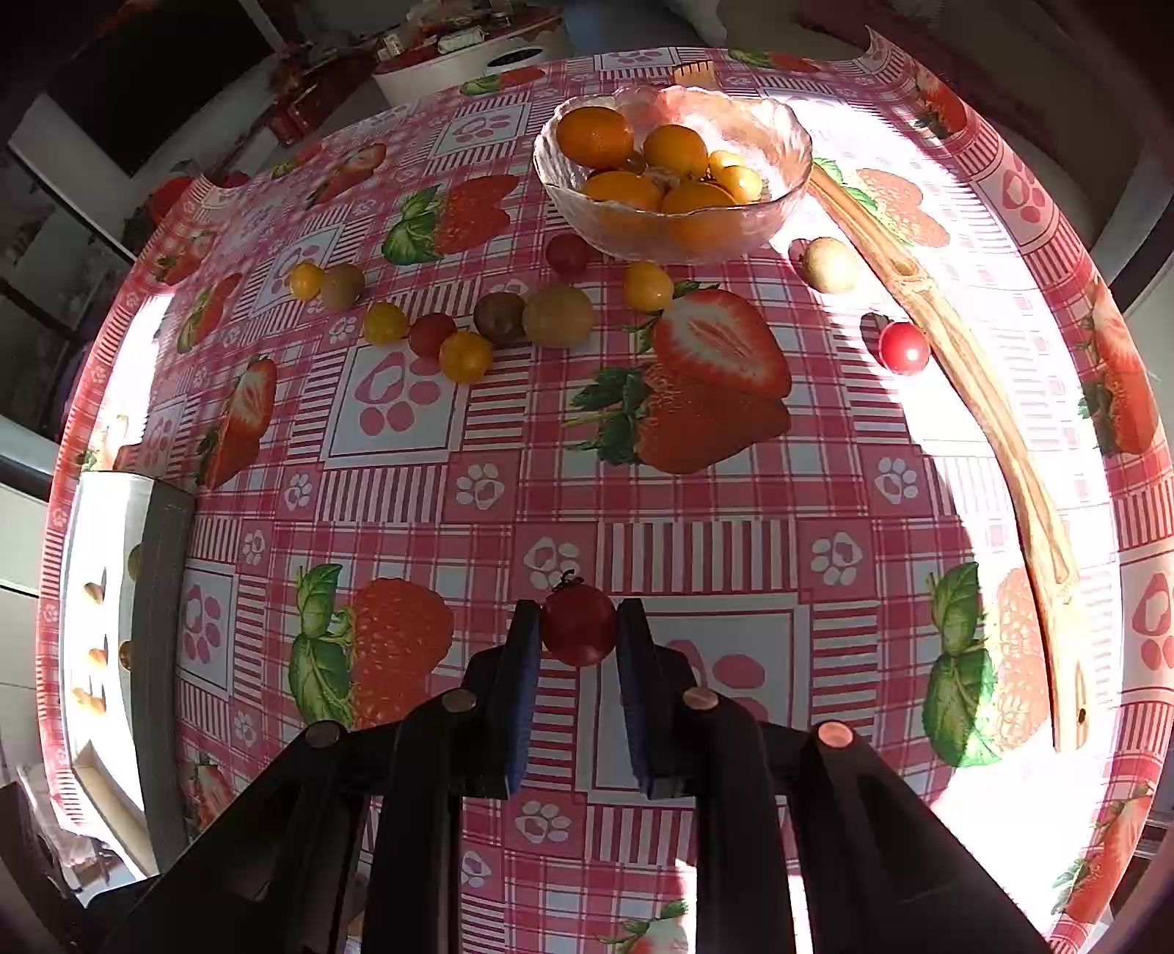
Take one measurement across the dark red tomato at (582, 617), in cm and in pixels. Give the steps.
Physical span ≈ 2.2 cm
Edges: (557, 659), (600, 589)
Span in pixels = √((600 − 557)² + (659 − 589)²) = 82 px
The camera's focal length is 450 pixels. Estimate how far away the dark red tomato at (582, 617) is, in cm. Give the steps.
Depth = focal length × physical span / span in pixels = 450 × 2.2 / 82 = 12.1 cm
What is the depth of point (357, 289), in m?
0.202
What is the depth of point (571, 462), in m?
0.160
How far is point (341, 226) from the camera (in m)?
0.244
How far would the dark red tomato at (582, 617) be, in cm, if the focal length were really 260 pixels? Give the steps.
Depth = focal length × physical span / span in pixels = 260 × 2.2 / 82 = 7.0 cm
